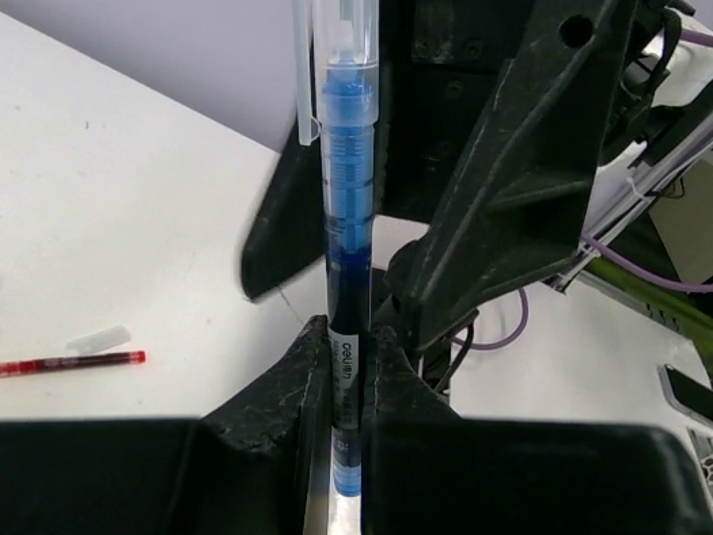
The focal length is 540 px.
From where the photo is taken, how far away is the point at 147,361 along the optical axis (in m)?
0.44

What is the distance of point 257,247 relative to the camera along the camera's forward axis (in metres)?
0.13

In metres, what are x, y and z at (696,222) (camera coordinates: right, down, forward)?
(2.061, -0.276, 3.146)

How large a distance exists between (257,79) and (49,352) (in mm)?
439

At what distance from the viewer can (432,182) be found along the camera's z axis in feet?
0.59

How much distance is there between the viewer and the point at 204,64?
0.70 metres

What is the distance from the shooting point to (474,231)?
0.12 metres

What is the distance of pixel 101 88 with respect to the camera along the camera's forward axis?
641mm

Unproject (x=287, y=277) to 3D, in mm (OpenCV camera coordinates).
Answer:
(-19, 3, 146)

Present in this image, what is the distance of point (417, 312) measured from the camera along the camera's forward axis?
118 mm

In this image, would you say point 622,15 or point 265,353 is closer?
point 622,15

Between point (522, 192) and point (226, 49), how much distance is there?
2.123ft

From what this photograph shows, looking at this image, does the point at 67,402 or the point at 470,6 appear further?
the point at 67,402

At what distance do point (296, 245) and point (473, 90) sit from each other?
0.244 feet

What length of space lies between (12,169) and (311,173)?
48.3 cm

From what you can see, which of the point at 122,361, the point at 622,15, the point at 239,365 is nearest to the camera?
the point at 622,15

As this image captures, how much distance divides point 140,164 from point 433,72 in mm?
493

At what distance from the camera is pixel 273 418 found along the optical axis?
80 millimetres

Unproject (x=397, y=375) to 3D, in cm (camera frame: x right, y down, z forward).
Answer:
(0.8, 2.1, 10.1)

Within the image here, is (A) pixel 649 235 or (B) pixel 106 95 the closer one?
(B) pixel 106 95

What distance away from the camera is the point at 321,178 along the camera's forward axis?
148 millimetres

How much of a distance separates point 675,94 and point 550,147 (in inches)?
15.36

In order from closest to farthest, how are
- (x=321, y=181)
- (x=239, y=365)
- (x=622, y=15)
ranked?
(x=622, y=15) < (x=321, y=181) < (x=239, y=365)
